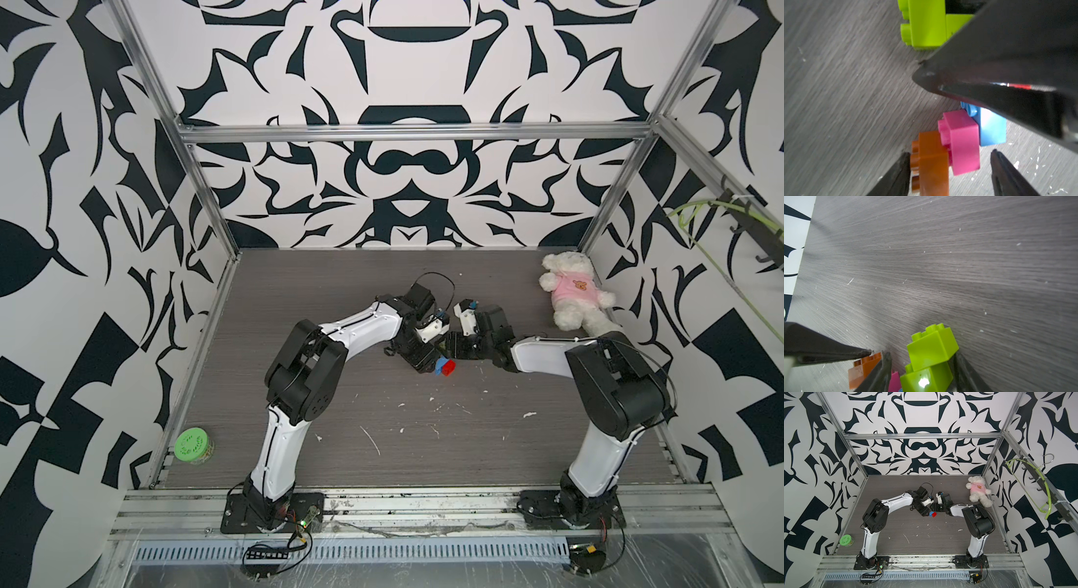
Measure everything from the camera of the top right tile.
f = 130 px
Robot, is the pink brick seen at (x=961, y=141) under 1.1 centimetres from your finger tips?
No.
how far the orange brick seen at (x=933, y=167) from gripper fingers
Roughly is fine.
2 centimetres.
